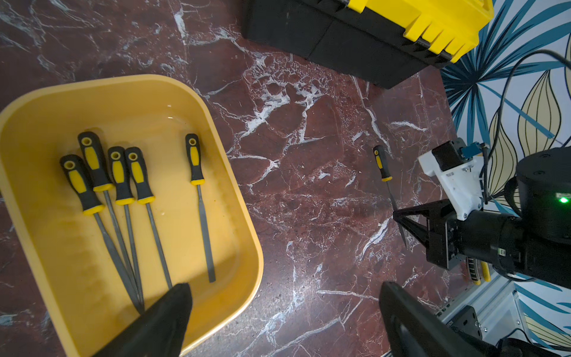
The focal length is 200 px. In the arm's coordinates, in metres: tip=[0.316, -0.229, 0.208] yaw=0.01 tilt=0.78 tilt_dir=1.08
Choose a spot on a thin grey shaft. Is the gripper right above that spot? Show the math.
Thin grey shaft: pixel (151, 218)
Going straight down, the gripper lands at: (223, 246)
Offset right in the picture ≈ -0.083 m
Offset up in the picture ≈ 0.033 m
Picture right, in the arm's axes = (cos(yaw), sin(yaw)) = (cos(0.01), sin(0.01)) = (1.000, 0.010)
Picture up, in the arm's axes = (-sin(yaw), cos(yaw)) = (-0.010, 1.000)
Move = offset right · picture right + offset up · picture up = -0.083 · (1.000, 0.010) + 0.033 · (-0.010, 1.000) = (-0.083, 0.032) m
Target = tip + move = (0.316, -0.229) + (-0.083, 0.032) = (0.233, -0.197) m
Length of the move = √((-0.083)² + 0.032²) = 0.089 m
Lined up (within 0.02 m)? 0.089 ≥ 0.02, so no
